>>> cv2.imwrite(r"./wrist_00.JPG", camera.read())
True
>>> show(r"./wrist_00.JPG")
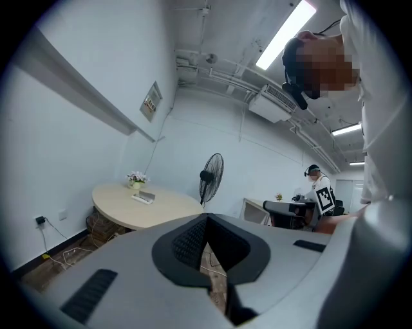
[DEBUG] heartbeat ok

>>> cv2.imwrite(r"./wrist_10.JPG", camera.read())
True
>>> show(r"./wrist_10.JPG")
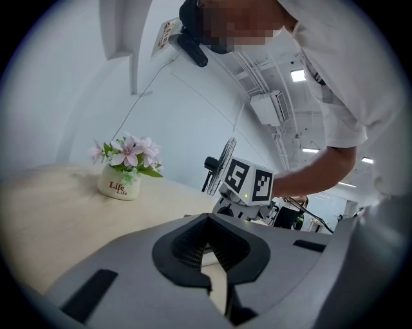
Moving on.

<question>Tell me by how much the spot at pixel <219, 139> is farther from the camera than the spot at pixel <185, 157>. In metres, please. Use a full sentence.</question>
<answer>The spot at pixel <219, 139> is more remote from the camera than the spot at pixel <185, 157> by 0.29 metres.</answer>
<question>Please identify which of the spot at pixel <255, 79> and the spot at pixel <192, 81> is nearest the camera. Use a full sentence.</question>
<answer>Looking at the spot at pixel <255, 79> and the spot at pixel <192, 81>, what sits nearer the lens is the spot at pixel <192, 81>.</answer>
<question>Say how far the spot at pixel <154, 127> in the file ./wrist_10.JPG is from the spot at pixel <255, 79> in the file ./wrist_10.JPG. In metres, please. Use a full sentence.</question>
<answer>The distance of the spot at pixel <154, 127> in the file ./wrist_10.JPG from the spot at pixel <255, 79> in the file ./wrist_10.JPG is about 2.35 metres.</answer>
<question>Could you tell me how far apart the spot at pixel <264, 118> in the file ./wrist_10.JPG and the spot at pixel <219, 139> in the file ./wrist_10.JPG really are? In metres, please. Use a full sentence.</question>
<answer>The actual distance between the spot at pixel <264, 118> in the file ./wrist_10.JPG and the spot at pixel <219, 139> in the file ./wrist_10.JPG is close to 1.60 metres.</answer>
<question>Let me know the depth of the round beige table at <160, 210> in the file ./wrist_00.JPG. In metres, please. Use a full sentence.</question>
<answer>The range from the camera to the round beige table at <160, 210> in the file ./wrist_00.JPG is 0.60 metres.</answer>
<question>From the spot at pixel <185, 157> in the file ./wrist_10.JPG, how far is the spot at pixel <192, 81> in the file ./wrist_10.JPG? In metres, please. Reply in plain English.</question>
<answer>Straight-line distance, the spot at pixel <185, 157> in the file ./wrist_10.JPG to the spot at pixel <192, 81> in the file ./wrist_10.JPG: 1.30 metres.</answer>
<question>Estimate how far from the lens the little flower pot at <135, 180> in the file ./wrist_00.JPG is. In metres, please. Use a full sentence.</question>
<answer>The z-distance from the camera to the little flower pot at <135, 180> in the file ./wrist_00.JPG is 0.81 metres.</answer>
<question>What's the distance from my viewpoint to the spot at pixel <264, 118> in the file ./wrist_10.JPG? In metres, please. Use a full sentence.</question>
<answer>From where the picture was taken, the spot at pixel <264, 118> in the file ./wrist_10.JPG is about 2.24 metres away.</answer>
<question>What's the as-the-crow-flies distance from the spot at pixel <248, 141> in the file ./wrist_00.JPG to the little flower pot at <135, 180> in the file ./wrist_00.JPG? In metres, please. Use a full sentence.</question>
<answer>The estimated distance from the little flower pot at <135, 180> in the file ./wrist_00.JPG to the spot at pixel <248, 141> in the file ./wrist_00.JPG is 2.42 metres.</answer>
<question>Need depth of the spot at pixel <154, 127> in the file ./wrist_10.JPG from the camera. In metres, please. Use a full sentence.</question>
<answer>Judging by eye, the spot at pixel <154, 127> in the file ./wrist_10.JPG is 1.18 metres from the camera.</answer>
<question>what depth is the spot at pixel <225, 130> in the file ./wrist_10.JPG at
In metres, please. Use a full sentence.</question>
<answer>Looking through the camera, the spot at pixel <225, 130> in the file ./wrist_10.JPG is about 1.85 metres away.</answer>
